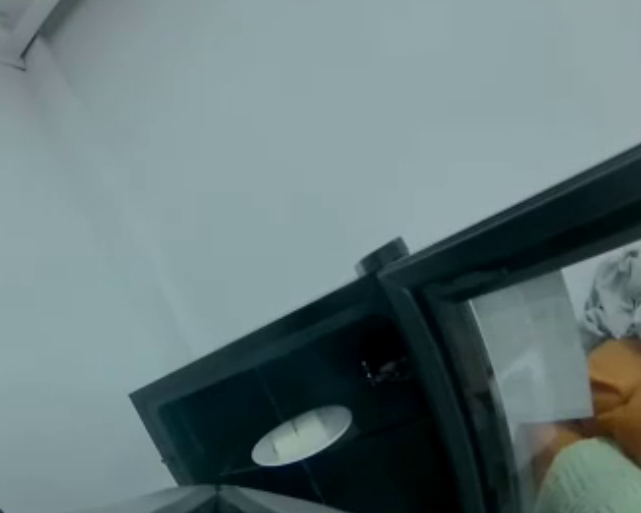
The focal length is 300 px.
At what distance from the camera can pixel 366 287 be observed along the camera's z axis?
0.272m

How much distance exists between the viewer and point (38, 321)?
0.507 metres

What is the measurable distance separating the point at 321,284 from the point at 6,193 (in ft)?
3.217

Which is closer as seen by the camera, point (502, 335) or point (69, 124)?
point (502, 335)

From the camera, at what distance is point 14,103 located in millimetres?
823

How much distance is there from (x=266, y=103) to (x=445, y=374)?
0.843m

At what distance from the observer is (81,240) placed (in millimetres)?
793

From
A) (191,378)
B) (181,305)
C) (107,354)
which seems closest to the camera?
(191,378)

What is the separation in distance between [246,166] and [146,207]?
0.359 meters

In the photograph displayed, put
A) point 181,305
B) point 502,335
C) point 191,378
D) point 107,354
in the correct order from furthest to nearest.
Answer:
point 181,305 > point 107,354 > point 191,378 > point 502,335

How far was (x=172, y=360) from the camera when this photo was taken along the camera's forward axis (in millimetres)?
822

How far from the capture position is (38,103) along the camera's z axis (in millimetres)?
956

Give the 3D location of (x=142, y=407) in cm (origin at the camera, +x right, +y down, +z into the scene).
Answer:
(-23.2, 19.5, 30.9)

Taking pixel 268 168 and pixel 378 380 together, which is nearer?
pixel 378 380

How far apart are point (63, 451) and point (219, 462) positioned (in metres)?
0.406

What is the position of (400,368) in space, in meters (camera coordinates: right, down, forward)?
(0.089, 0.114, 0.310)

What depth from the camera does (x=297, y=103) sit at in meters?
0.822

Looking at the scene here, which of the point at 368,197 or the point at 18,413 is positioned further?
the point at 368,197

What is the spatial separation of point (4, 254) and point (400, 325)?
2.968 feet

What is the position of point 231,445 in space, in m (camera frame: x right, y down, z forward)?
(-0.127, 0.289, 0.382)

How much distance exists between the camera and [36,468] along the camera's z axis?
30.0 cm

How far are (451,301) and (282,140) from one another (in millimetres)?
725

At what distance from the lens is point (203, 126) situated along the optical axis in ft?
2.822
